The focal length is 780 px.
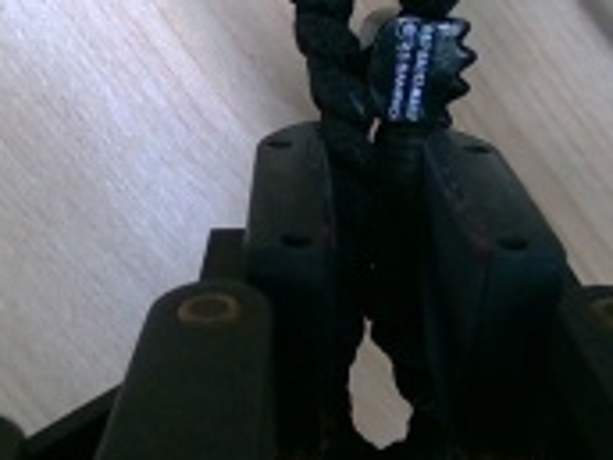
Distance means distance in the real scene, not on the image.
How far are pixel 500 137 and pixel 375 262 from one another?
0.039 metres

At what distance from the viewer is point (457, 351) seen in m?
0.080

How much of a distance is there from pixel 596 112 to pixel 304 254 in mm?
69

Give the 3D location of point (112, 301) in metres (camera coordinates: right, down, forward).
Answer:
(-0.033, 0.012, 0.134)

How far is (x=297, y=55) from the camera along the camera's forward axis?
12.1cm

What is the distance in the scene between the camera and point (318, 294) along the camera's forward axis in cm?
7.6

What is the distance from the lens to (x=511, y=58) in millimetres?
120

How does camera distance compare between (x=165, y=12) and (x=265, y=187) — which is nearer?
(x=265, y=187)

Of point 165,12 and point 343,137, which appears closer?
point 343,137

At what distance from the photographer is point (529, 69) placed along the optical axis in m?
0.120

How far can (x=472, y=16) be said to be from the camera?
11.8 cm

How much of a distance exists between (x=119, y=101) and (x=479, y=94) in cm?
5.8

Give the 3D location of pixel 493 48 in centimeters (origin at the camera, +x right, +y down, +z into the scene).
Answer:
(2.9, -2.9, 11.9)

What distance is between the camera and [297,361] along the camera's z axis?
79 mm

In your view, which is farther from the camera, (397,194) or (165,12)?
(165,12)

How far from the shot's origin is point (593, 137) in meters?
0.123

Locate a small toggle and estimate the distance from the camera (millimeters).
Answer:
[415, 65], 91 millimeters
